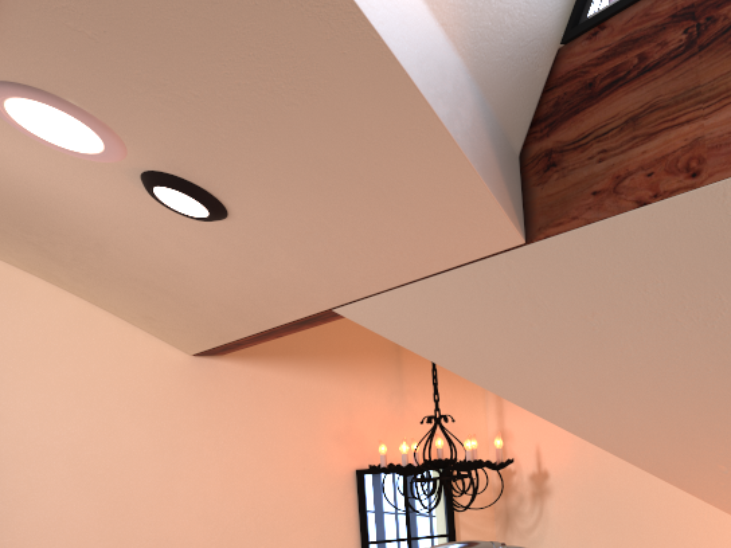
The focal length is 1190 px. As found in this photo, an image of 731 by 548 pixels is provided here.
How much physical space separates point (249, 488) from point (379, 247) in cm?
224

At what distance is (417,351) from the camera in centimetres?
321

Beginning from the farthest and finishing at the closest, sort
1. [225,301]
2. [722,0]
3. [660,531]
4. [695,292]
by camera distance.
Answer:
[660,531] → [225,301] → [695,292] → [722,0]

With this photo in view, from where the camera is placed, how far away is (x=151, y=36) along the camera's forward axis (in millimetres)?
2326

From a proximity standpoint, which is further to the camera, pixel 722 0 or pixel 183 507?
pixel 183 507

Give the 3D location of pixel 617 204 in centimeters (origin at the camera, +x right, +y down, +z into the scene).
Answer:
(46, -13, 220)

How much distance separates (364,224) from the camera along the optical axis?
2764mm

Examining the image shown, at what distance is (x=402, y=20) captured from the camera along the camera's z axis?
6.85 ft

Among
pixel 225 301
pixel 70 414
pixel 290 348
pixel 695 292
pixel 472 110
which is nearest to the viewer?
pixel 695 292

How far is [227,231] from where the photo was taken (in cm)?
322

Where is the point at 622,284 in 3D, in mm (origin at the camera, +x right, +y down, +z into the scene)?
(499, 20, 2318)

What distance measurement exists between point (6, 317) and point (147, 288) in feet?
2.51

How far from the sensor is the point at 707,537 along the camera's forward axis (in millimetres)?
3945

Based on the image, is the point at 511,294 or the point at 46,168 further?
the point at 46,168

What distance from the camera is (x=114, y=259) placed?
3.95m

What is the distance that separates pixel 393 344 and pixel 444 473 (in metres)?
0.68

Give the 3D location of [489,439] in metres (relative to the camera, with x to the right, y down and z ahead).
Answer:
(0.56, 0.74, 5.29)

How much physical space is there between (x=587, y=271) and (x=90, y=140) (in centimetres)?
127

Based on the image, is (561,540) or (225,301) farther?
(561,540)

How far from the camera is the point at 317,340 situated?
16.6ft

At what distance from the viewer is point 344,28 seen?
2.03 m

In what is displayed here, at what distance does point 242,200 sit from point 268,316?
898 millimetres

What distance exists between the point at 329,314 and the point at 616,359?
1.25m
